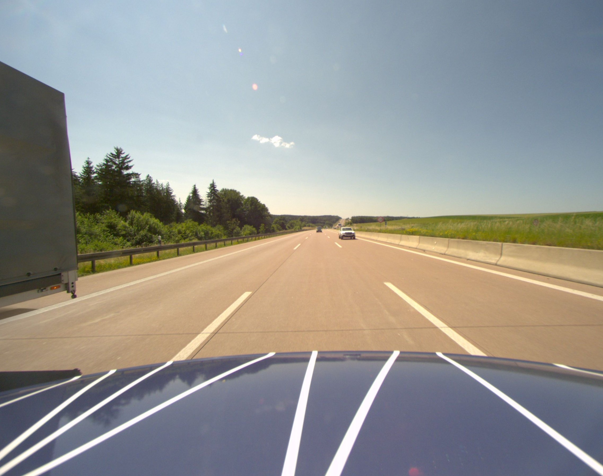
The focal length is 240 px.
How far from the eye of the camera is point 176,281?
830 centimetres

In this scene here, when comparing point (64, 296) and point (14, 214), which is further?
point (64, 296)

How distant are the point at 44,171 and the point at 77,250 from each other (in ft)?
3.27

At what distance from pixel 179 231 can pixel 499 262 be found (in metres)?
64.4

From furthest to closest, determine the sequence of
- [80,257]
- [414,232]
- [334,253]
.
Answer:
[414,232], [334,253], [80,257]

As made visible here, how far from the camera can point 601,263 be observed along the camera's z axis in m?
5.19

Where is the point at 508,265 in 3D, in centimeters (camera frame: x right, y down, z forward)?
(703, 91, 779)

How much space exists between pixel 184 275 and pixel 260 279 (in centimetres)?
335

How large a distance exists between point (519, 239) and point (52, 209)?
12.2 m

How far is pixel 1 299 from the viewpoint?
256cm

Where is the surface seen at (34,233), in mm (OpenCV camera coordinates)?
(-2899, -54, 2828)

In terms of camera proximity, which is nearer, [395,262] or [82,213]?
[82,213]

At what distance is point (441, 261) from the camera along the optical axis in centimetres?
1033

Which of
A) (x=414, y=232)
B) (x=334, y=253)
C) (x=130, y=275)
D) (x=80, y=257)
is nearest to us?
(x=80, y=257)

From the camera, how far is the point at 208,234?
70555 mm

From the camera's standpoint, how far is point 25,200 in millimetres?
2751

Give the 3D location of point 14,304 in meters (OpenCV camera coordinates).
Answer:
(-2.90, 0.67, 2.67)

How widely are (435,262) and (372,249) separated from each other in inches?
244

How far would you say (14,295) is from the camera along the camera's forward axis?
8.84 feet

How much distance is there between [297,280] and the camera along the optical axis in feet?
25.1

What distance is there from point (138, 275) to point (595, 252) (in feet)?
47.1

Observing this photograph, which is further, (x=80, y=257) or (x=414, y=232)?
(x=414, y=232)

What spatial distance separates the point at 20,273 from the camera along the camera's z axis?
2701mm
